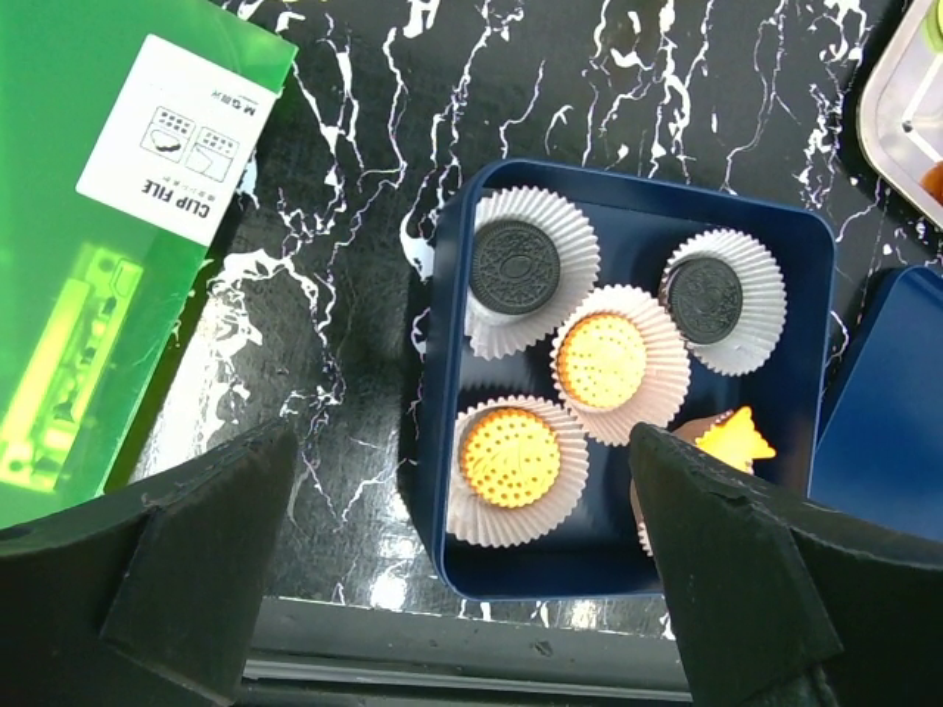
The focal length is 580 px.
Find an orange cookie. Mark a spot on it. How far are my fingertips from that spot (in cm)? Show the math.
Where the fingertips would meet: at (466, 433), depth ≈ 14.9 cm
Orange cookie: at (509, 460), depth ≈ 27.9 cm
Ahead = object depth - fingertip depth = 27.9 - 14.9 = 13.0 cm
Right of the fingertips ≈ 1.9 cm
Down from the fingertips ≈ 3.0 cm
Total distance = sqrt(ahead^2 + right^2 + down^2) = sqrt(13.0^2 + 1.9^2 + 3.0^2) = 13.5 cm
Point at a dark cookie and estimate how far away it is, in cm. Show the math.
Pixel: (516, 261)
Opposite edges: (514, 221), (514, 314)
Apparent size = 314 - 221 = 93 px
Real size ≈ 4.4 cm
Distance = focal length * real size / apparent size = 580 * 4.4 / 93 = 27.4 cm
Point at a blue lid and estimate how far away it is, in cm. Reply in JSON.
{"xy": [878, 457], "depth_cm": 36.1}
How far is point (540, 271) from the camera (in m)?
0.280
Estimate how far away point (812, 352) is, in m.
0.281
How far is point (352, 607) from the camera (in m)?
0.298
